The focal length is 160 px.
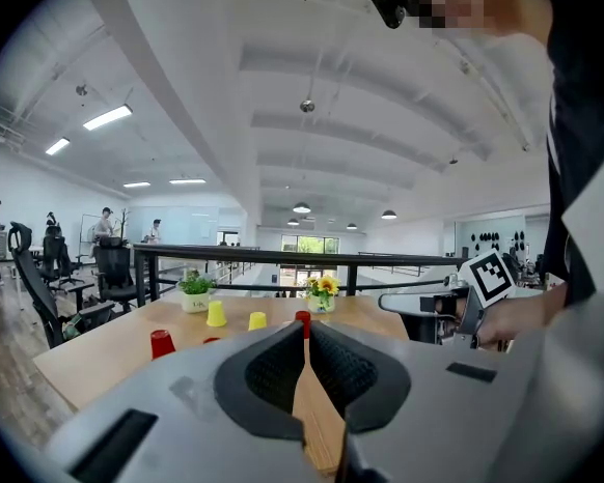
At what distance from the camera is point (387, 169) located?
4.35m

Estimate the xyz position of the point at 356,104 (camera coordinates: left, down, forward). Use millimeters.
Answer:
(-1017, -2611, 2346)

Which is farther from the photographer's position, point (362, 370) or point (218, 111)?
point (218, 111)

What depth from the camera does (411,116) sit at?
2.30 metres

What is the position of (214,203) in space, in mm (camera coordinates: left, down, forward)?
(3064, -1339, 5045)

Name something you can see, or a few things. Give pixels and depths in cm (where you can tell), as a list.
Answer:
- red cup (162, 344)
- yellow cup (215, 313): 48.5 cm

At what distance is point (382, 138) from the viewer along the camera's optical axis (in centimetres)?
319.4

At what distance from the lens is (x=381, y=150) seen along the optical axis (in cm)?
356.2

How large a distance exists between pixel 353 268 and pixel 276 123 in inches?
137.03

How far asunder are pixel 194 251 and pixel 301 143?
3.84 metres

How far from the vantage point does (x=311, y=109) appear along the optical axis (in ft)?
5.62

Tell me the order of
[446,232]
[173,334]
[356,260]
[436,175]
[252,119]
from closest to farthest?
[173,334] < [356,260] < [252,119] < [436,175] < [446,232]

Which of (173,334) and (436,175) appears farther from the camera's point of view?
(436,175)

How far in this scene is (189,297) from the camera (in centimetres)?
54.4

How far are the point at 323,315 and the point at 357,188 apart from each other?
5743 mm

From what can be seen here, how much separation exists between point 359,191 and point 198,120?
560.3 centimetres

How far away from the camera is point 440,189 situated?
13.029 feet

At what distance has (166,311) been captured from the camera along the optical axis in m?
0.50
